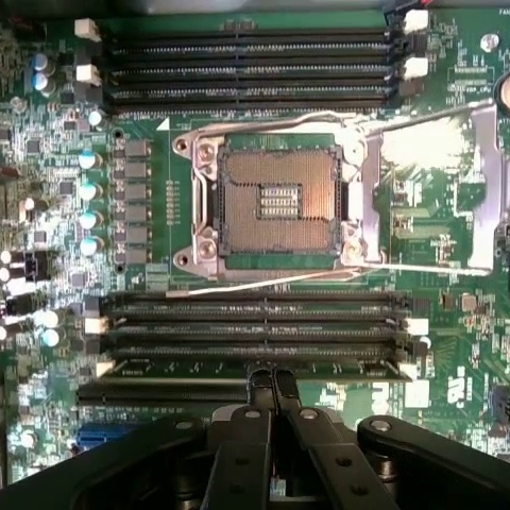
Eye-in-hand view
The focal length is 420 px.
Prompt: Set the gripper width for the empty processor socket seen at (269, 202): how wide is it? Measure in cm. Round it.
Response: 6 centimetres.

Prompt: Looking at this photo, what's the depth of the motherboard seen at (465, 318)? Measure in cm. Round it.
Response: 20 centimetres.

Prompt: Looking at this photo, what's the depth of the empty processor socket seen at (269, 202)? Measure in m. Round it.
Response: 0.20 metres.

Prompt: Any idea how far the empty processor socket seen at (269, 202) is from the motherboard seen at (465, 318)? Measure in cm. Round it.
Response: 11 centimetres.

